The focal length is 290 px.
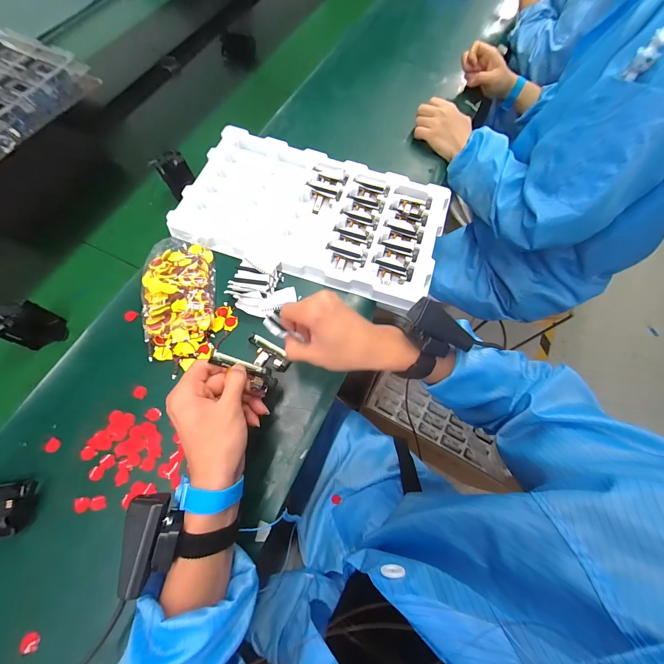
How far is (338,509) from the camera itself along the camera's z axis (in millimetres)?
505

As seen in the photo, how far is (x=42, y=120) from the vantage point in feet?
1.729

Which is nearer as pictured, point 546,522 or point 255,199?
point 546,522

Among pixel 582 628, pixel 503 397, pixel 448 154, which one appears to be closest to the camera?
pixel 582 628

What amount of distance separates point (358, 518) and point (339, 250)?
433 millimetres

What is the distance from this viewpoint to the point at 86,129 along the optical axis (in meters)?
0.560

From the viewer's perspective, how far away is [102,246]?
1.536ft

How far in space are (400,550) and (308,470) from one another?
10.81 inches

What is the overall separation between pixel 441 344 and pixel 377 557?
23.5cm

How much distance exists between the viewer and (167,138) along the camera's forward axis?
0.654m

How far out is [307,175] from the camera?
0.529 meters

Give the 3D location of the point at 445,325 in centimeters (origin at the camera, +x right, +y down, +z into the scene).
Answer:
(12.0, -0.7, 30.4)

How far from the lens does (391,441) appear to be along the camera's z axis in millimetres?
579

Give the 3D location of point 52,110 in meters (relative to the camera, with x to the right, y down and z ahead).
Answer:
(-0.518, -0.411, 0.536)

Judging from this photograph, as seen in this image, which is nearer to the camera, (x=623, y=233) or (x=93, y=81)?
(x=623, y=233)

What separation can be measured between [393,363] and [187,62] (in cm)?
86.9

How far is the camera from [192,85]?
0.691 metres

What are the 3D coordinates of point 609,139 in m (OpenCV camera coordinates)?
(0.348, -0.242, 0.361)

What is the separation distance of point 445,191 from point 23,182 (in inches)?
29.28

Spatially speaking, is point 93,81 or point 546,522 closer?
point 546,522

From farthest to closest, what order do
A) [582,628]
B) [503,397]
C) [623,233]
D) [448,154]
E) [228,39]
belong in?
1. [228,39]
2. [448,154]
3. [623,233]
4. [503,397]
5. [582,628]

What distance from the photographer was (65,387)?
380 mm

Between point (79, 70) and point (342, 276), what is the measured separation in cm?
64.4
